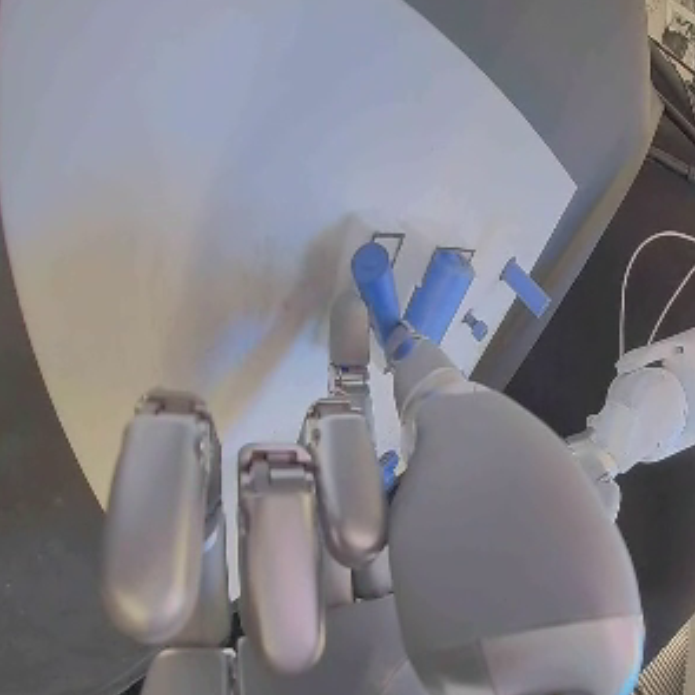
[request] Pixel 646,552 closer than the board at 203,154?
[reply] Nope
[request] Pixel 641,408 closer than pixel 651,196?
[reply] Yep
[request] Pixel 646,533 closer than pixel 354,64?
[reply] Nope
[request] Pixel 472,126 closer than pixel 399,116?
[reply] Nope
[request] Quick check: how far is the board at 203,154 from pixel 651,196? (in centimeters)
[reply] 80.1 cm
[request] how far away is pixel 354,64 from pixel 472,126
(in centimeters)
[reply] 7.6 cm
